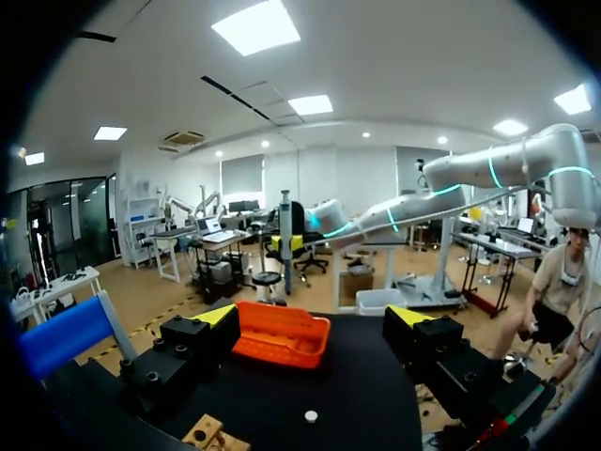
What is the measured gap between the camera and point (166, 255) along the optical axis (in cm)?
381.3

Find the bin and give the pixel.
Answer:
(282, 334)

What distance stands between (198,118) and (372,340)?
3.633 m

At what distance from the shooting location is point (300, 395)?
0.322 m

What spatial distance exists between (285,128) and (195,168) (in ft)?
10.826

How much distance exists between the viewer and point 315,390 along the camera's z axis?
33.6cm

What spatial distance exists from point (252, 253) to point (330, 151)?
10.551ft

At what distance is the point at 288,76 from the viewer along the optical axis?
178.5cm

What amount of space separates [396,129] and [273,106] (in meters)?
2.377

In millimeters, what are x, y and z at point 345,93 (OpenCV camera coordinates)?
(486, -1963, 2226)

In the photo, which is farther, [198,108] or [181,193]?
[181,193]

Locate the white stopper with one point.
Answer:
[309, 414]

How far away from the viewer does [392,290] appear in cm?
170.0

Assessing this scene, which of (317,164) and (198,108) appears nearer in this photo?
(198,108)

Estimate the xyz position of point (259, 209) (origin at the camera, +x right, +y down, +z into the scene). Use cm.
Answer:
(-146.0, -72.7, 563.5)

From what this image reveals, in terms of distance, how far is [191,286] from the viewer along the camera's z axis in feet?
8.171

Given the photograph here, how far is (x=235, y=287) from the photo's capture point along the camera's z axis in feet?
8.284

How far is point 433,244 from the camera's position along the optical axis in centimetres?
408.3

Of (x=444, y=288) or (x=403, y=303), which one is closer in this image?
(x=403, y=303)
